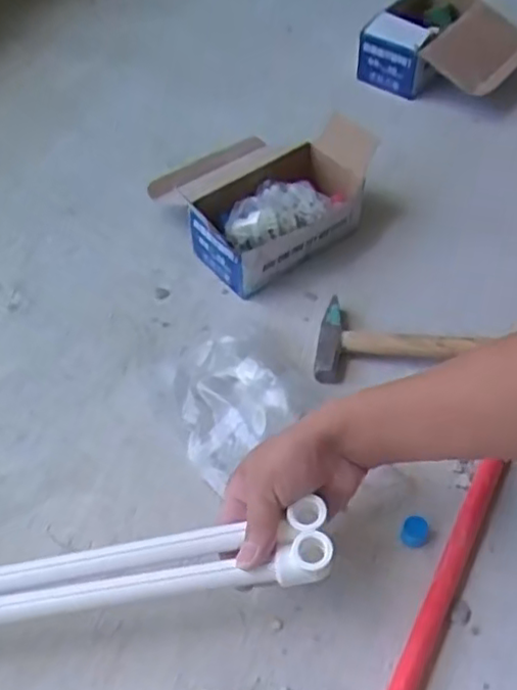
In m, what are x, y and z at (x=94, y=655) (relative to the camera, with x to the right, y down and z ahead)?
(-0.132, 0.249, 0.539)

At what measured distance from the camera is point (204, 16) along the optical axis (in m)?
1.131

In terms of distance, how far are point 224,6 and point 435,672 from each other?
1028 mm

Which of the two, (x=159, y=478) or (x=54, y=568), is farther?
(x=159, y=478)

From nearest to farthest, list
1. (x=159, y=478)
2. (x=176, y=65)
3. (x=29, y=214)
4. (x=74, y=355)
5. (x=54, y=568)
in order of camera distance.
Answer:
(x=54, y=568), (x=159, y=478), (x=74, y=355), (x=29, y=214), (x=176, y=65)

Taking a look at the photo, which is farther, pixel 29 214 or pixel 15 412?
pixel 29 214

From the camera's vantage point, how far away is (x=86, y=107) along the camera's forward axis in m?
1.044

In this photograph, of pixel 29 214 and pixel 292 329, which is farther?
pixel 29 214

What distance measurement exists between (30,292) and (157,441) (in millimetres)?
267

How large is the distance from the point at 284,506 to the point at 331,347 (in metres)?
0.233

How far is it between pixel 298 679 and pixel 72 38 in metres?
1.045

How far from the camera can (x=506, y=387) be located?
43.3 cm

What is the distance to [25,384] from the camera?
71.5cm

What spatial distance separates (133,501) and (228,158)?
47.9 cm

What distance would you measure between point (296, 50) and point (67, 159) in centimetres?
40.1

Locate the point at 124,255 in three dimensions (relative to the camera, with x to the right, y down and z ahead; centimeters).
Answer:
(-16.1, -10.7, 83.6)

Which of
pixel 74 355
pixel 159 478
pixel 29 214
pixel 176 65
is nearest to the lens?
pixel 159 478

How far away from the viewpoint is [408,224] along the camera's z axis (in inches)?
35.06

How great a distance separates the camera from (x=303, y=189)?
0.783m

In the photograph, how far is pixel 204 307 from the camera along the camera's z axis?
2.560ft

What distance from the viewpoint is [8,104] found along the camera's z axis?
3.454ft

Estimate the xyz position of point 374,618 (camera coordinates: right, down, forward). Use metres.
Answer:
(0.094, 0.223, 0.541)

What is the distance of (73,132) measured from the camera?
1003 millimetres
